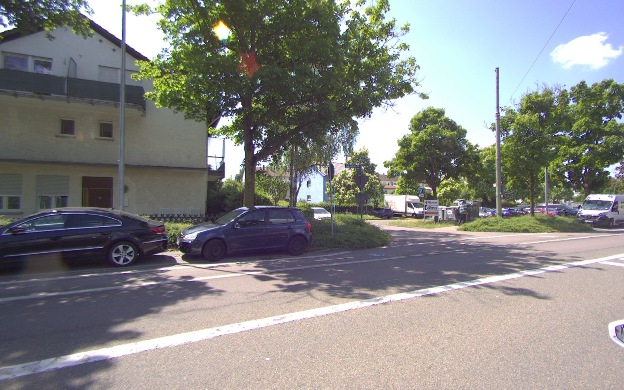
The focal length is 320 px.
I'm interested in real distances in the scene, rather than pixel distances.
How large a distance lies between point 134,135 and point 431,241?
50.4ft

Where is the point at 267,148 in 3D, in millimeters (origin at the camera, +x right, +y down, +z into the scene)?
(-1886, -1876, 12789)

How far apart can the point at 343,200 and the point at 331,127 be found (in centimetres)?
3957

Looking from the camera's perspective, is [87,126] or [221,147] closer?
[87,126]

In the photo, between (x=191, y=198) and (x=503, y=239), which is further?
(x=191, y=198)

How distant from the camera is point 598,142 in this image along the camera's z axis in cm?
2563

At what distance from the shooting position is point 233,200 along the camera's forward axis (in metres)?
15.9

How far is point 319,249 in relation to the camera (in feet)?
35.5

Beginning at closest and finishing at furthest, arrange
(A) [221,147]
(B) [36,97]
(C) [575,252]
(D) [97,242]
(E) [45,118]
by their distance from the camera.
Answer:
(D) [97,242], (C) [575,252], (B) [36,97], (E) [45,118], (A) [221,147]

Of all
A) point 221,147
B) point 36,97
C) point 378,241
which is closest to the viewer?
point 378,241

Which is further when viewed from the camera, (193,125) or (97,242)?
(193,125)

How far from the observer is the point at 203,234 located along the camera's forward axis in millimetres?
8782

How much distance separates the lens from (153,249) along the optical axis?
8389 mm

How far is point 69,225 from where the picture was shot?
746cm

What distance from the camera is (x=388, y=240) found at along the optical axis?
13.8 metres

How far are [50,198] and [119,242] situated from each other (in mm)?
10932

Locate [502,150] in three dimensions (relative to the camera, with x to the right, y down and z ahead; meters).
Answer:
(15.42, -3.68, 26.22)

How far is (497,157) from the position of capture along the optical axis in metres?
24.1

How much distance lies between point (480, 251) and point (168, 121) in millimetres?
15961

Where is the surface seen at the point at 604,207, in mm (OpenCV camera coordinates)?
(21630, 709, 23897)

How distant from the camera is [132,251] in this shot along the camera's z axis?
8098 mm

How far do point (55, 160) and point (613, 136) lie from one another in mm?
36478

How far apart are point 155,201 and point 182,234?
949 centimetres
